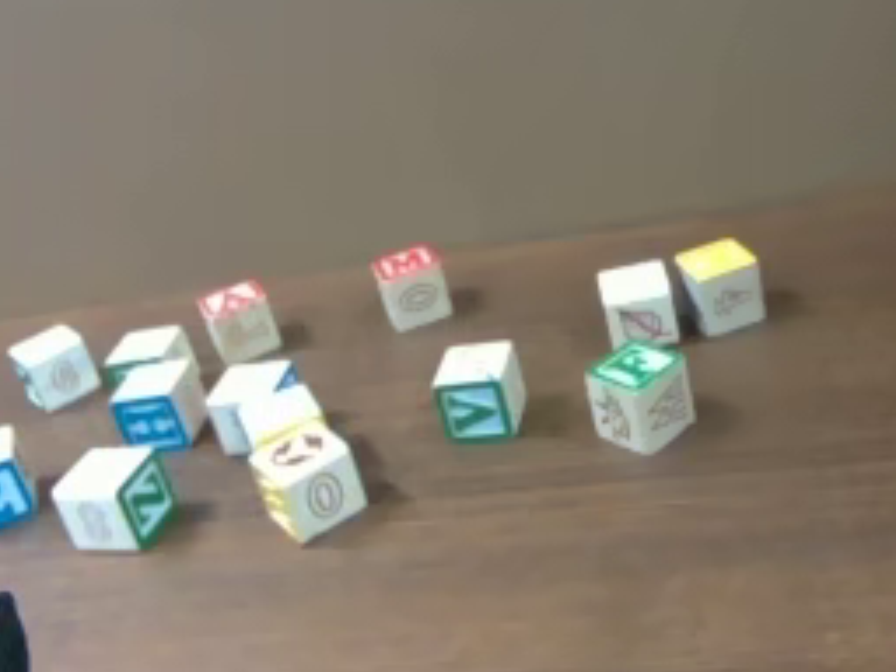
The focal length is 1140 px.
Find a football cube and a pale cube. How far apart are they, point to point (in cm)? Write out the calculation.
Football cube: at (113, 495), depth ≈ 43.5 cm
Pale cube: at (309, 470), depth ≈ 42.1 cm
Offset in the image plane ≈ 8.0 cm
Depth offset = 43.5 − 42.1 = 1.4 cm
Distance = √(offset in the image plane² + depth offset²) = √(8.0² + 1.4²) = 8.1 cm
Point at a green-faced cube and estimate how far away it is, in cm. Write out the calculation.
Location: (635, 383)
Opposite edges: (629, 344), (650, 450)
Apparent size = √((650 − 629)² + (450 − 344)²) = 108 px
True size ≈ 4.2 cm
Distance from the camera = focal length × true size ÷ apparent size = 1140 × 4.2 ÷ 108 = 44.3 cm
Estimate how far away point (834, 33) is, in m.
0.58
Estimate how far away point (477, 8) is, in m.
0.59
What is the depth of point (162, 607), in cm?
41.2
